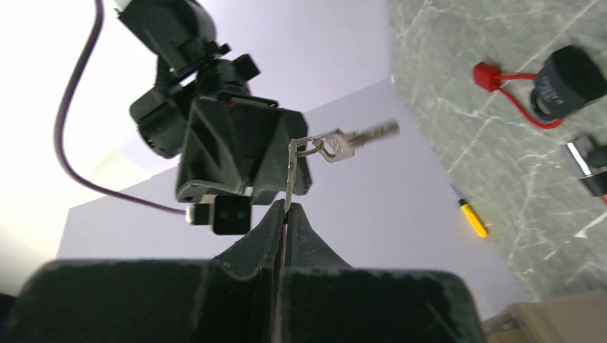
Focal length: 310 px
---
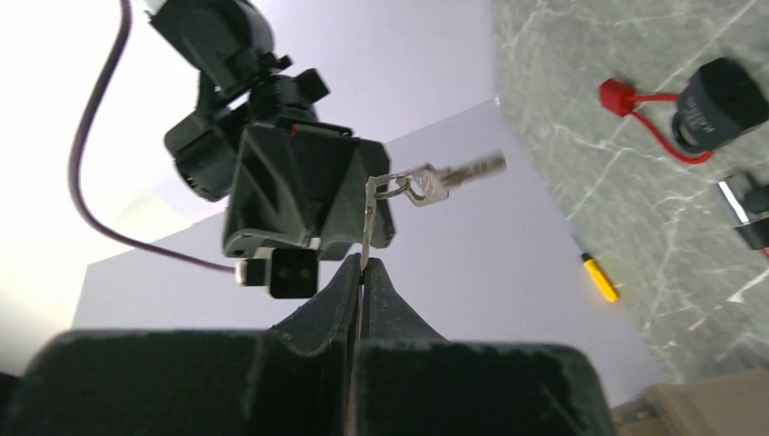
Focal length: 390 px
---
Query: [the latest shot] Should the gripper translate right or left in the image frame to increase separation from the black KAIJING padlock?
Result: Left.
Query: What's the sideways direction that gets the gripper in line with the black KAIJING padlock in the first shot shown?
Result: Right.
